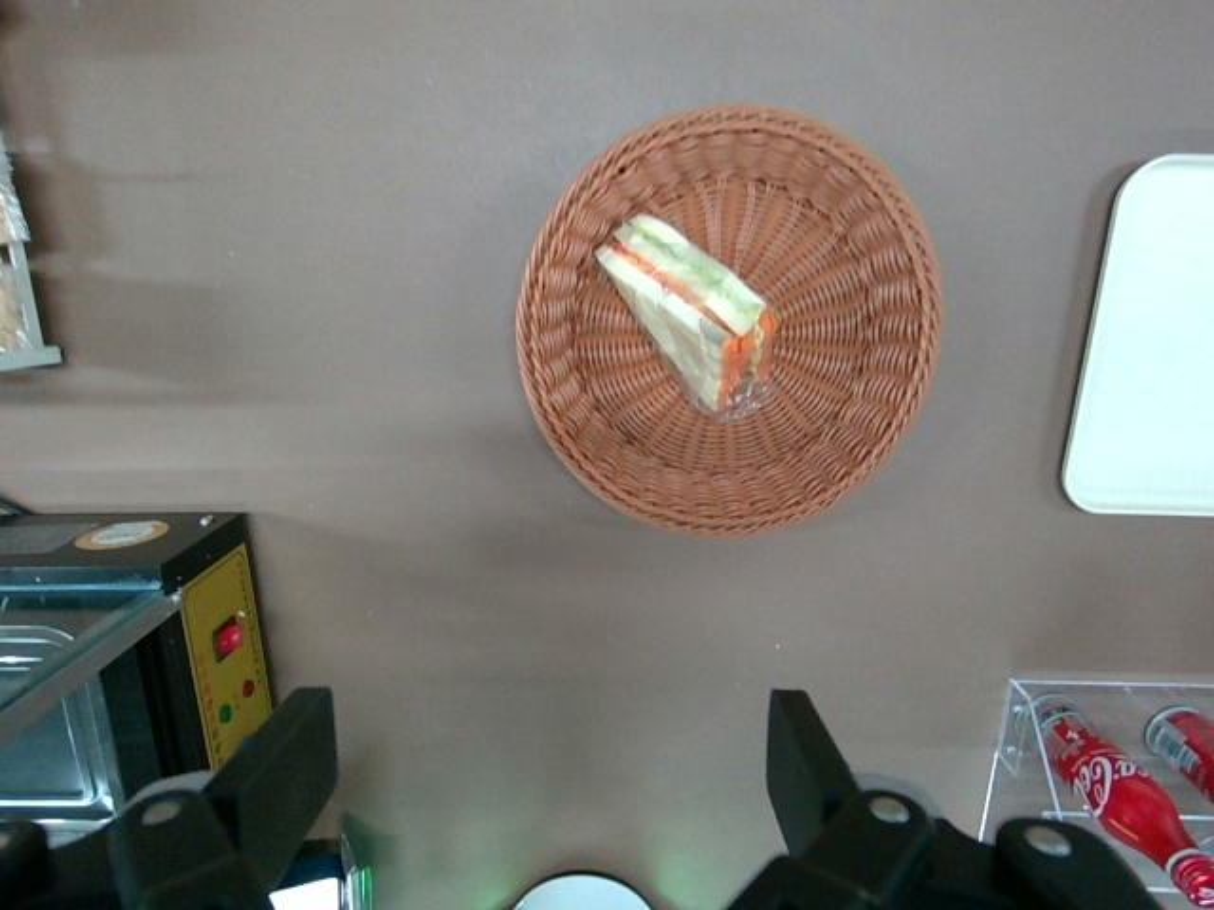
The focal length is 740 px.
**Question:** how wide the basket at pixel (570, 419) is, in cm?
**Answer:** 29.0 centimeters.

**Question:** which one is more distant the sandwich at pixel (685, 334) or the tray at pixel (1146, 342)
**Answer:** The tray.

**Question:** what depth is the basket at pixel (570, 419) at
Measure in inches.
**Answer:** 21.2 inches.

